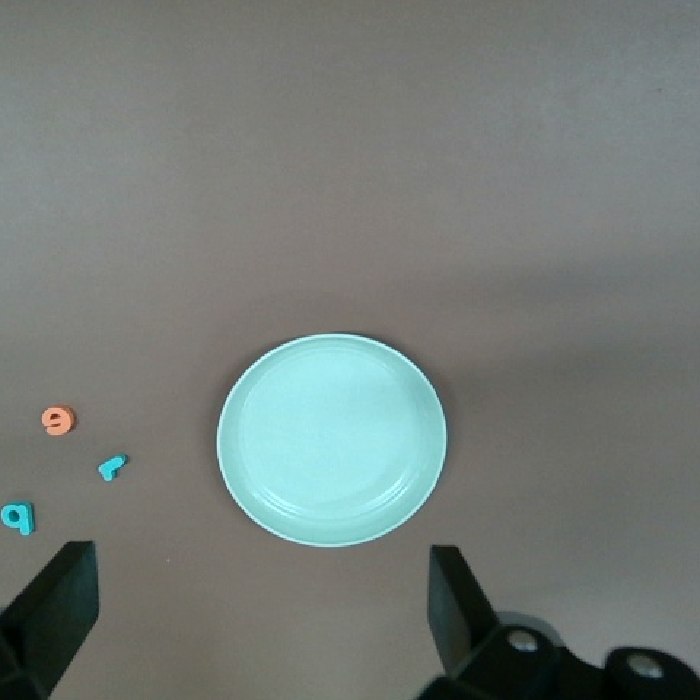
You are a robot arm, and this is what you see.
To get my fingers lined up with the green plate at x=330, y=439, which way and how far do I move sideways (inches)? Answer: right 1.4
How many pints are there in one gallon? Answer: Eight pints
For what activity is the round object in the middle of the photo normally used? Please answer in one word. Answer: Dining
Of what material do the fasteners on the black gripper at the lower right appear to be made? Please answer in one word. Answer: Metal
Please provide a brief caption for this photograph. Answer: Plate and small letters before a gripper
Is the gripper going to be short of the green plate at x=330, y=439 even after moving 6 inches in the direction it points? Reply YES or NO. Answer: YES
